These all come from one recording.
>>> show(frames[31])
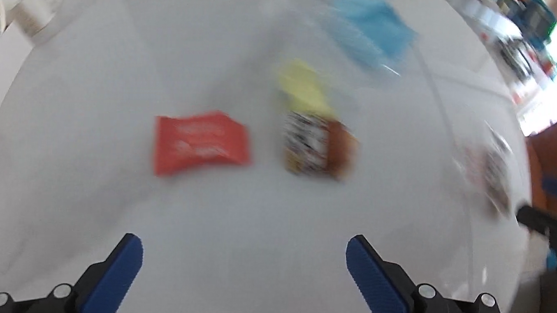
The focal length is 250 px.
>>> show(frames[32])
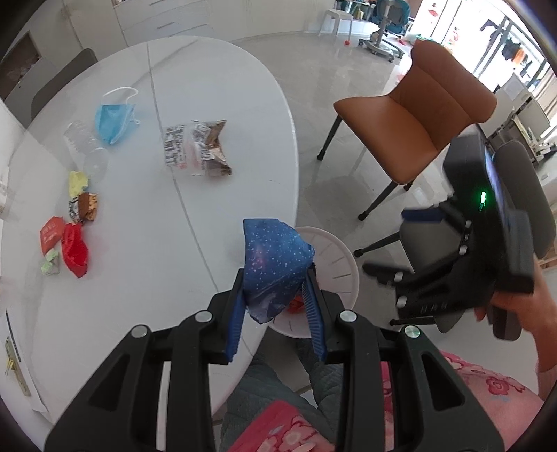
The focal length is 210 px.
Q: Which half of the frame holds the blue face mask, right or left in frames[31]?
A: right
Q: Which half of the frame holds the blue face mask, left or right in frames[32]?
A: left
